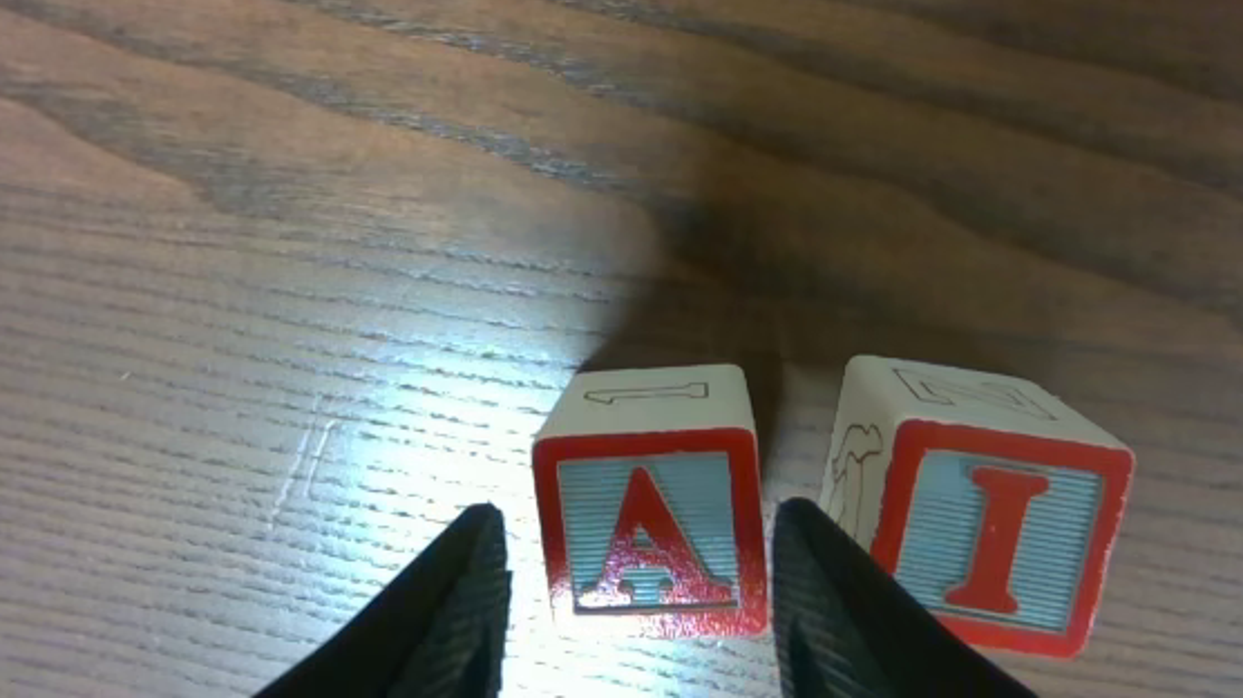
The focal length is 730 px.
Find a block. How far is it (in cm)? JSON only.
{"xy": [644, 448], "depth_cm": 9.1}
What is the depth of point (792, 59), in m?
0.11
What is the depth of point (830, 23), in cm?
11.2
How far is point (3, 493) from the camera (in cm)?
13.9
